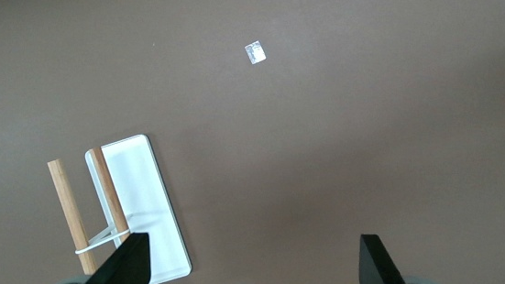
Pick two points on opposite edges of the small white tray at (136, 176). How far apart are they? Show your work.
True span ≈ 24.1 cm
Edges: (123, 139), (171, 279)
Span in pixels = sqrt((171 - 123)^2 + (279 - 139)^2) = 148 px
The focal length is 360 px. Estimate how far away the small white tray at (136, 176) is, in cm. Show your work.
Distance from the camera = focal length * true span / span in pixels = 360 * 24.1 / 148 = 58.6 cm
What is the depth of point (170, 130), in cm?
57.2
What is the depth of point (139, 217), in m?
0.57
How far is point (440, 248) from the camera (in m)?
0.56
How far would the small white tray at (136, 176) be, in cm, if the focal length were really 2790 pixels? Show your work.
Distance from the camera = focal length * true span / span in pixels = 2790 * 24.1 / 148 = 454.3 cm
